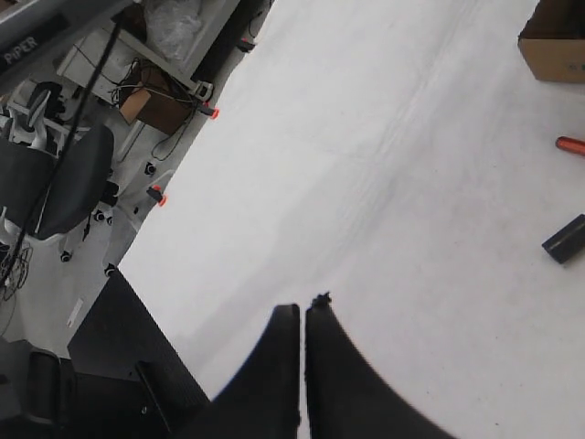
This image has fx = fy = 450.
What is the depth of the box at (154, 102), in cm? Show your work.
Real span ≈ 30.6 cm
Edges: (143, 120), (170, 79)
Apparent span = √((170 - 143)² + (120 - 79)²) = 49 px
Distance from the camera = focal length · real span / apparent span = 450 · 30.6 / 49 = 281.0 cm
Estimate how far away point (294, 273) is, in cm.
48.1
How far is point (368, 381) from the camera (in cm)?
8.2
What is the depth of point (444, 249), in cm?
37.5
